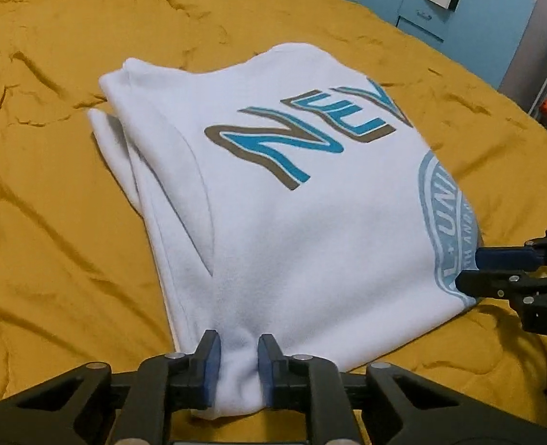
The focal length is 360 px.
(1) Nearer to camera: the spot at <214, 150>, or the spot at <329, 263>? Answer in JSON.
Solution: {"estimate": "spot at <329, 263>"}
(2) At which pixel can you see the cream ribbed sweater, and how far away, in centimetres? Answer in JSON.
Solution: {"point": null, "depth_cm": null}
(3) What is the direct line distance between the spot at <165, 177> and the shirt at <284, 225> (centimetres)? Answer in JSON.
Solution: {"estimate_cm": 6.8}
